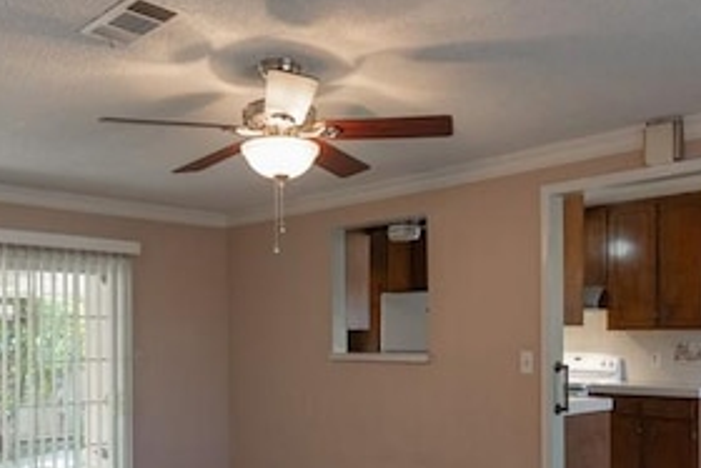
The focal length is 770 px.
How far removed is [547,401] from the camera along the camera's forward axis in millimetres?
4018

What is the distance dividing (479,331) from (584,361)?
8.51ft

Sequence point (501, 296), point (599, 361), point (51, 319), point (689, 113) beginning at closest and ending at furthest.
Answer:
point (689, 113)
point (501, 296)
point (51, 319)
point (599, 361)

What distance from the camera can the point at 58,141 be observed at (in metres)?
4.03

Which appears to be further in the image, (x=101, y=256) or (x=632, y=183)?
(x=101, y=256)

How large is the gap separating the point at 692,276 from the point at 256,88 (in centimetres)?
400

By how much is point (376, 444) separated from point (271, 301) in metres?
1.47

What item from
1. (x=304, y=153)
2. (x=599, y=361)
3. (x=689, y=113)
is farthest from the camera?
(x=599, y=361)

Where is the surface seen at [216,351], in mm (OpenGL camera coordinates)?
(-1063, -952, -6081)

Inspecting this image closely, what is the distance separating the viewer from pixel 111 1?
8.01 feet

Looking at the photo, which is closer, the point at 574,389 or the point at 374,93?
the point at 374,93

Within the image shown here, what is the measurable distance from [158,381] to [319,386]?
128 centimetres

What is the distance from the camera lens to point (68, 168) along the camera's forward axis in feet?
15.2

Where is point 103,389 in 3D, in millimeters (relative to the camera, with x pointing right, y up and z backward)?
(-1762, -1122, -5440)

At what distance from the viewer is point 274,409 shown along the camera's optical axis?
5677mm

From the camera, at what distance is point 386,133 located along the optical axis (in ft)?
8.91

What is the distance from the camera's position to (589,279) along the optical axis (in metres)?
6.35

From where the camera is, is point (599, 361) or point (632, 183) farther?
point (599, 361)

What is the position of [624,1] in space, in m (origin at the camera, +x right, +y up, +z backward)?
(0.83, 0.69, -2.46)

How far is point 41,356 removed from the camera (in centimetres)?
515

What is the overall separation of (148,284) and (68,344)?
744 millimetres

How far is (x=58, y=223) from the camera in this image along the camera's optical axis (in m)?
5.34

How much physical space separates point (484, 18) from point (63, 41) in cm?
140
